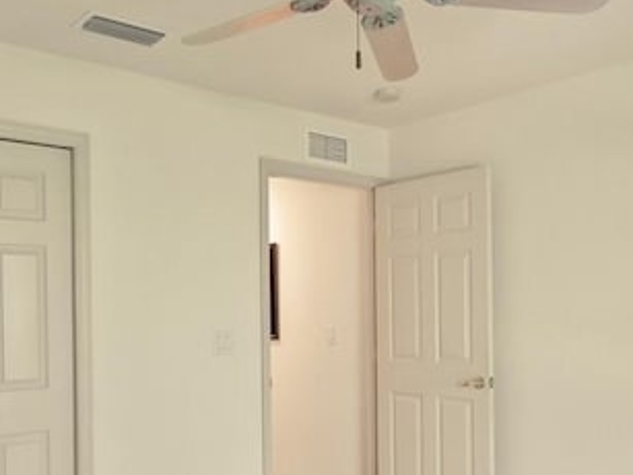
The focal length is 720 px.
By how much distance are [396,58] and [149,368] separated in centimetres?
185

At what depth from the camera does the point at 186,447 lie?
11.2 ft

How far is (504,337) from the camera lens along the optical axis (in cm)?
374

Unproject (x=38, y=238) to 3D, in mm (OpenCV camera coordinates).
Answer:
(-1172, 11, 3087)

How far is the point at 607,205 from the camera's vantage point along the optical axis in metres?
3.34

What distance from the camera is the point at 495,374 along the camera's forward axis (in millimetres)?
3756

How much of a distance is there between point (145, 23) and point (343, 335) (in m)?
2.44

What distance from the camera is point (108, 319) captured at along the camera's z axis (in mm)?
3209

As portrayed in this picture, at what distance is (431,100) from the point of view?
151 inches

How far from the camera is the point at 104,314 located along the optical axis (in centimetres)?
320

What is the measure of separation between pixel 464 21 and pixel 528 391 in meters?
1.84

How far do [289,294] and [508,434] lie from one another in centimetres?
196

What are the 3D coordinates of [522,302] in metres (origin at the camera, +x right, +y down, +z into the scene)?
(1.05, 0.34, 3.67)

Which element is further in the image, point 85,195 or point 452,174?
point 452,174

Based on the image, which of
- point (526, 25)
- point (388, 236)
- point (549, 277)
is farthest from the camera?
point (388, 236)

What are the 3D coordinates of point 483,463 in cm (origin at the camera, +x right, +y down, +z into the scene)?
(85, 115, 360)

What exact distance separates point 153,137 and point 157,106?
15cm

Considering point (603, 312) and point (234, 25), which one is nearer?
point (234, 25)

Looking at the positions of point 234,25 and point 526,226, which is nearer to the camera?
point 234,25

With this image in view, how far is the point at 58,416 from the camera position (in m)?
3.07

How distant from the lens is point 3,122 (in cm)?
300

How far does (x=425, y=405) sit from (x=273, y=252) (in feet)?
6.01

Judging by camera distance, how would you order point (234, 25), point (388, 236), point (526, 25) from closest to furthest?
point (234, 25), point (526, 25), point (388, 236)
